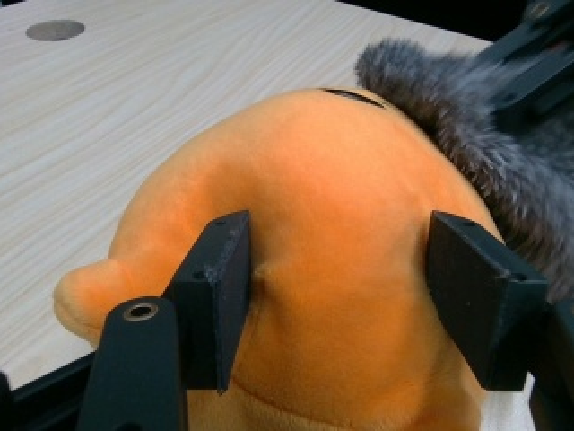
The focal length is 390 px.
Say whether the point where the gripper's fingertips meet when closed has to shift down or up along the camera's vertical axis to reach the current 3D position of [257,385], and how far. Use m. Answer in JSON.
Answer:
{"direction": "down", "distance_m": 0.034}

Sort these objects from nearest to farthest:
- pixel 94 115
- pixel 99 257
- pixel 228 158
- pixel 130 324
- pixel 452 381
pixel 130 324 < pixel 452 381 < pixel 228 158 < pixel 99 257 < pixel 94 115

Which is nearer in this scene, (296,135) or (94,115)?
(296,135)

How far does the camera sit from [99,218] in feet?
0.706

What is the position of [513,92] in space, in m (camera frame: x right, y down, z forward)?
(0.078, -0.042, 0.129)

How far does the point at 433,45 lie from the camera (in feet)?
1.280

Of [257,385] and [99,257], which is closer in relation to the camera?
[257,385]

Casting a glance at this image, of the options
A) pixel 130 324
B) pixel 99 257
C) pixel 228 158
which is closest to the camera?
pixel 130 324

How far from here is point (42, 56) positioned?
0.337 m

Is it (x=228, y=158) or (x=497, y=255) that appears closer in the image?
(x=497, y=255)

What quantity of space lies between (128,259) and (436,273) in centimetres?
8.4

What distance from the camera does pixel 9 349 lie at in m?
0.165

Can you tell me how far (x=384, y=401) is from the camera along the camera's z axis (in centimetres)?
9.1

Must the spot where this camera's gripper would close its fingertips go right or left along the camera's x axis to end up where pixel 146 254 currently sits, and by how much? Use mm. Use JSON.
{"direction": "left", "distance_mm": 55}

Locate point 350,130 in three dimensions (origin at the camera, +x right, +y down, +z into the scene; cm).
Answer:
(1.8, -2.4, 10.9)

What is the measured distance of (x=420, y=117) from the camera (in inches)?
5.35

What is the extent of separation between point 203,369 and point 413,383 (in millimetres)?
51

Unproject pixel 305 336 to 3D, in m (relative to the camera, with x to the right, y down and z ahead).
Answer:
(0.005, 0.029, 0.093)

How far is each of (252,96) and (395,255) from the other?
24.1 centimetres

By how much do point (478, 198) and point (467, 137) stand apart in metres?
0.018

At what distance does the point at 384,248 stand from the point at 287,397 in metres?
0.043

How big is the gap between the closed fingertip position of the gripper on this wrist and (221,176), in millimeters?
39

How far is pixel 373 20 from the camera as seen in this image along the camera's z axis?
42.7 centimetres

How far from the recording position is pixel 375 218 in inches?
3.77

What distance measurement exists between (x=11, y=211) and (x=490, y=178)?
23.4 centimetres

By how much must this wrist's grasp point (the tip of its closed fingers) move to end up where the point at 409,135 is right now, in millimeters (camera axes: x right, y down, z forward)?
(22, -31, 1)

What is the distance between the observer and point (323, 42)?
1.253ft
